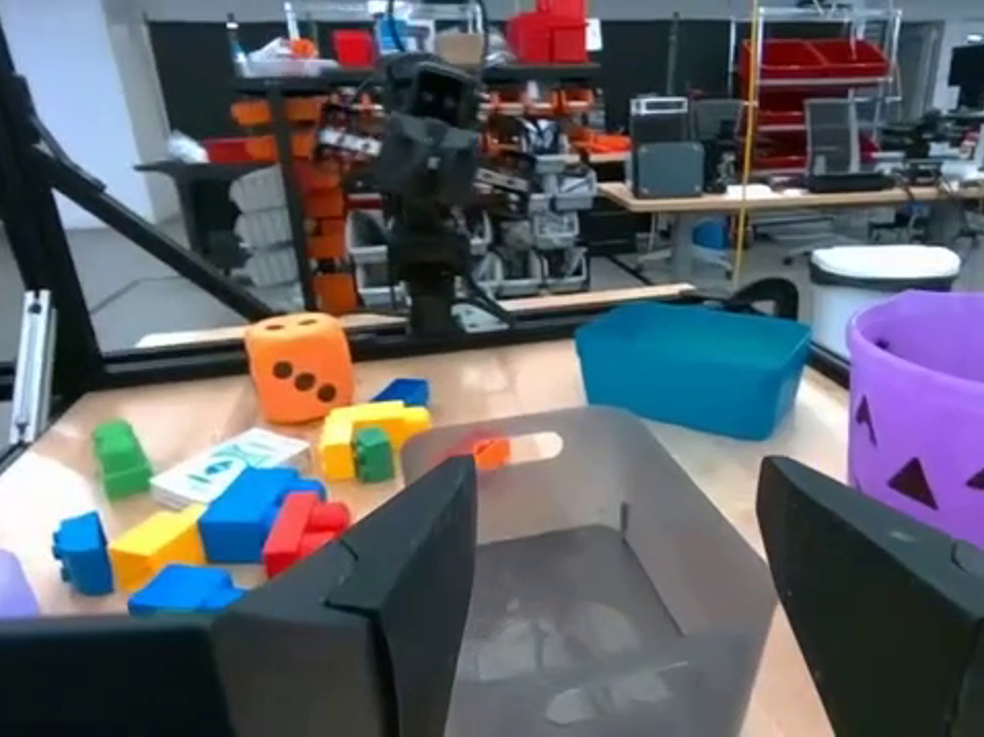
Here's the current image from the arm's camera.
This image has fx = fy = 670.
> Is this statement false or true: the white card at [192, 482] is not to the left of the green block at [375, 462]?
false
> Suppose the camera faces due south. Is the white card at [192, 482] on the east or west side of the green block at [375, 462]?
east
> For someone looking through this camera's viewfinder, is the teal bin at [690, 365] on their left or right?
right
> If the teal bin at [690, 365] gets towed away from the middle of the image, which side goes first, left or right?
right
